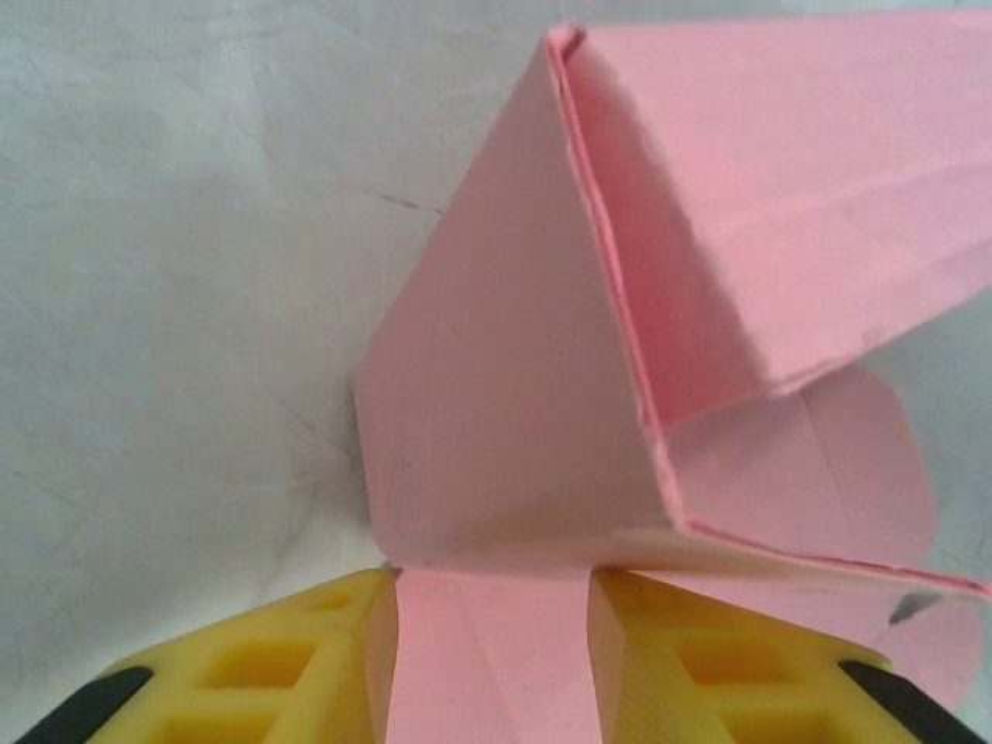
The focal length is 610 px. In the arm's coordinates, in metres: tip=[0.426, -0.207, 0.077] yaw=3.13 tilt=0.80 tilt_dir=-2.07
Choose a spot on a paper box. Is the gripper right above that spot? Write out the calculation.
Paper box: at (512, 403)
Where the gripper would land: (432, 587)
Offset right in the image ≈ -0.008 m, ignoring height (the point only appears right of the landing spot because of the viewpoint)
Offset up in the image ≈ 0.027 m
Image right, in the arm's axes = (cos(yaw), sin(yaw)) = (cos(3.13), sin(3.13)) = (-1.000, 0.012)
Image up, in the arm's axes = (-sin(yaw), cos(yaw)) = (-0.012, -1.000)
Move = offset right × image right + offset up × image up = -0.008 × (-1.000, 0.012) + 0.027 × (-0.012, -1.000) = (0.008, -0.027) m
New position = tip + move = (0.426, -0.207) + (0.008, -0.027) = (0.434, -0.234) m
Distance to move = √(0.008² + (-0.027)²) = 0.028 m
Lined up (within 0.02 m)? 0.028 ≥ 0.02, so no
